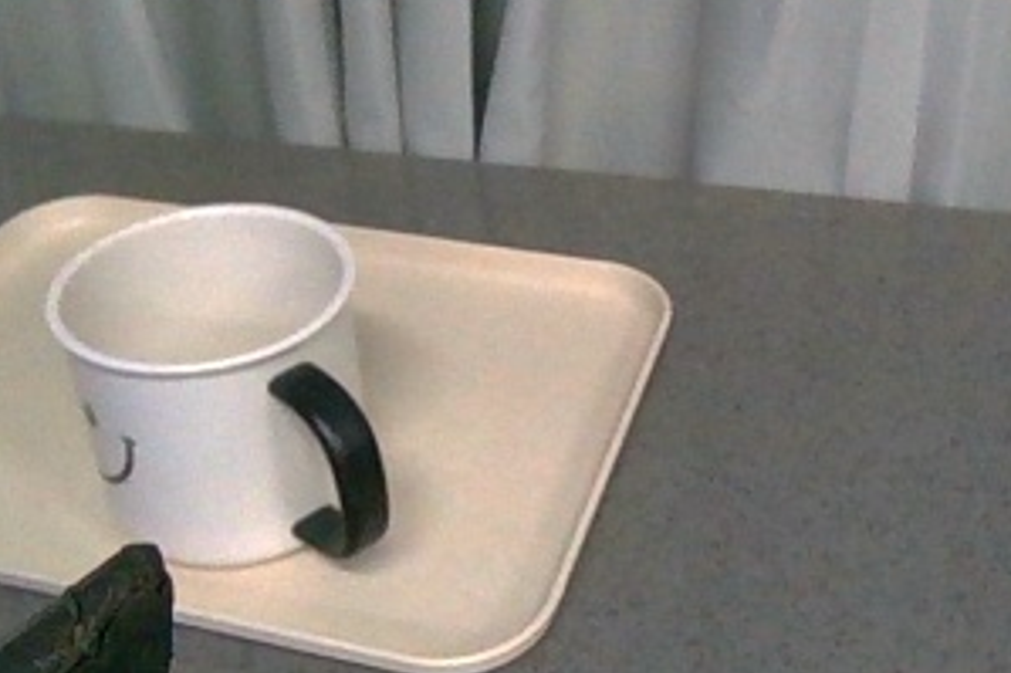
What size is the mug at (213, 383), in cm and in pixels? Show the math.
True span ≈ 12.2 cm
Opposite edges: (188, 212), (240, 563)
Span in pixels = √((240 − 188)² + (563 − 212)²) = 355 px
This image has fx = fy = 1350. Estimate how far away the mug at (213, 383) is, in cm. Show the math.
Distance from the camera = focal length × true span / span in pixels = 1350 × 12.2 / 355 = 46.4 cm
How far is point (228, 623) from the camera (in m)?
0.416
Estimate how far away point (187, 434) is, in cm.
40.6
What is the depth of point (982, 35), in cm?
60.2
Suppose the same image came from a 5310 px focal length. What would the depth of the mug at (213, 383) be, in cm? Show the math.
Distance from the camera = focal length × true span / span in pixels = 5310 × 12.2 / 355 = 182.5 cm
